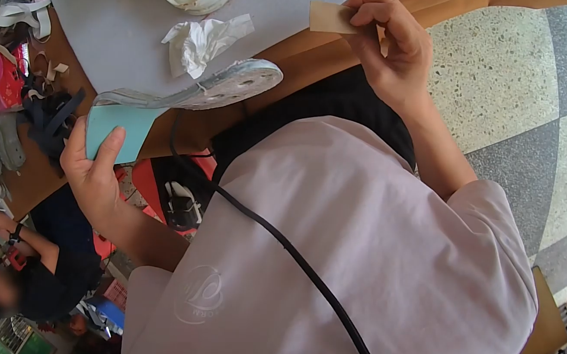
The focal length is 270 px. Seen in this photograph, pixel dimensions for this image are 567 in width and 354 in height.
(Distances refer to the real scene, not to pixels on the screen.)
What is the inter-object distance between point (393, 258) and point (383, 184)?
5.9cm

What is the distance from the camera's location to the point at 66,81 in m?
0.323

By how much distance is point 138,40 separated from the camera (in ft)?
0.889

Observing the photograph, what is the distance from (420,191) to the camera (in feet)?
0.661

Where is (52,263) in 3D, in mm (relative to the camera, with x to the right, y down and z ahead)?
(-901, 355, 711)

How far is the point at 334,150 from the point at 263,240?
0.095 metres

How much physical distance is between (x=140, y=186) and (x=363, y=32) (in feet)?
2.391

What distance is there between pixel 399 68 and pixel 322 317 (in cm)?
18.9

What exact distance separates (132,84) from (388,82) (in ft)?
0.985

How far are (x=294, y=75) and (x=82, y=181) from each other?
29.8cm

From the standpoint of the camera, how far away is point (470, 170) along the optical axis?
300 mm

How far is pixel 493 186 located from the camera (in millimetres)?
214

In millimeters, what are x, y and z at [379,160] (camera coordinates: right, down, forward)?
(81, -14, 213)

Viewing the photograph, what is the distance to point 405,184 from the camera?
0.657 ft

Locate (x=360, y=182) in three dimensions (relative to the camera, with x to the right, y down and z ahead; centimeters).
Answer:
(5.8, 0.4, 19.8)

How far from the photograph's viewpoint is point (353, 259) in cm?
16.4

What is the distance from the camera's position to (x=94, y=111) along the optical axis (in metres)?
0.166

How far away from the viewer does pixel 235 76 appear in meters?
0.123
